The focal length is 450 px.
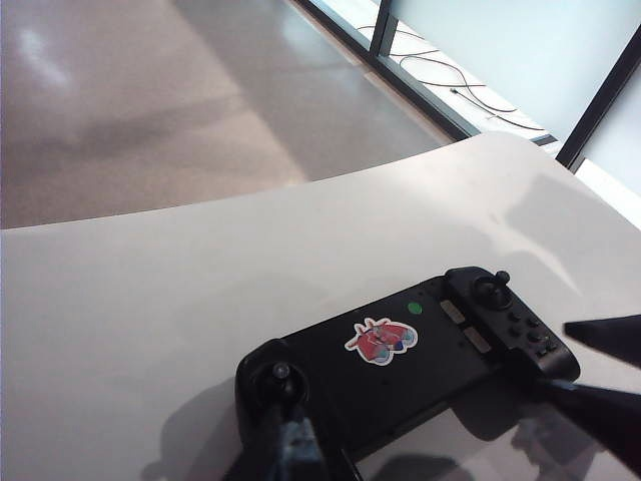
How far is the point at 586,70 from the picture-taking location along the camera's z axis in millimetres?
1298

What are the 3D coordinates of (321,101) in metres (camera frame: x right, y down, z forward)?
(-0.034, -0.580, 1.887)

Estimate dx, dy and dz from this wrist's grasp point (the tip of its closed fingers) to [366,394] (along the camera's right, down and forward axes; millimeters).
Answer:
(31, 51, 169)

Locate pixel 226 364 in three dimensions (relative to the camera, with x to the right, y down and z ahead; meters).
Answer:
(-0.066, 0.080, 0.296)

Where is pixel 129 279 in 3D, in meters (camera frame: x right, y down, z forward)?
(-0.142, 0.027, 0.326)

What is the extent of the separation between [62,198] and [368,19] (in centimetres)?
165.8

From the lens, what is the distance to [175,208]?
38.1 cm

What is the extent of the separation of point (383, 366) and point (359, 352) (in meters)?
0.02

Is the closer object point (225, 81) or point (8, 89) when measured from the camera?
point (8, 89)

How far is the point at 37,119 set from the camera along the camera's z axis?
1483 mm

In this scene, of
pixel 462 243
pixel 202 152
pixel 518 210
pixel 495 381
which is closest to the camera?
pixel 495 381

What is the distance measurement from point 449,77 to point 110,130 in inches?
56.40

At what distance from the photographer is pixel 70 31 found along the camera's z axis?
1.91 meters

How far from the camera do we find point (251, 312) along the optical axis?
0.33m

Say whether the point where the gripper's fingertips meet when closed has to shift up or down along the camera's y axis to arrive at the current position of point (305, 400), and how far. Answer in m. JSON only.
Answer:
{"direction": "down", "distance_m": 0.049}

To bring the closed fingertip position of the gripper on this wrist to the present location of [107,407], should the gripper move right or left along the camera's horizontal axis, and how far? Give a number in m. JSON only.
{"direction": "left", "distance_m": 0.118}

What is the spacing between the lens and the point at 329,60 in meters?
2.16

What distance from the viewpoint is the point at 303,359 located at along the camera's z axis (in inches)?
10.63

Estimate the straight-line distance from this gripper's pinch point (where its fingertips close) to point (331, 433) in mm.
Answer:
160

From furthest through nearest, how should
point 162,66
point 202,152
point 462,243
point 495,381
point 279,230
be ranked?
point 162,66, point 202,152, point 462,243, point 279,230, point 495,381

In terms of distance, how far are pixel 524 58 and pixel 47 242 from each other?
153.4 cm

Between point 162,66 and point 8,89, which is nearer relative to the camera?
point 8,89

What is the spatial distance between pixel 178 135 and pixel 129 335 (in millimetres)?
1388

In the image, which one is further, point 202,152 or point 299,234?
point 202,152

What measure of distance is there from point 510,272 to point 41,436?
1.190ft

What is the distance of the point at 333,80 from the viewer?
2030 mm

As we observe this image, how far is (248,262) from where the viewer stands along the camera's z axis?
0.36 m
